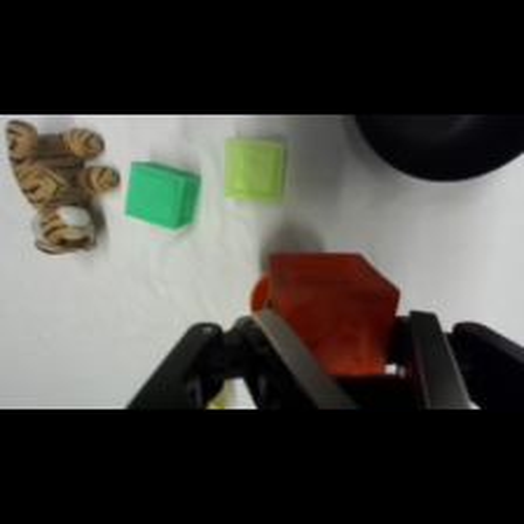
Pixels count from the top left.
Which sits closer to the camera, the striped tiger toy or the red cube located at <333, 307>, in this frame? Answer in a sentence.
Between the striped tiger toy and the red cube located at <333, 307>, the one closer to the camera is the red cube.
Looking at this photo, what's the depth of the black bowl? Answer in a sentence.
The black bowl is at a depth of 284 mm.
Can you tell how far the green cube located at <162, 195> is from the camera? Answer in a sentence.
Measured from the camera, the green cube located at <162, 195> is 282 mm away.
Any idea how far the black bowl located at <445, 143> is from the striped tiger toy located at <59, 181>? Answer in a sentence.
The distance of the black bowl from the striped tiger toy is about 378 mm.
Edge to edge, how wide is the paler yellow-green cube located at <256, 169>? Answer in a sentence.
The width across the paler yellow-green cube located at <256, 169> works out to 56 mm.
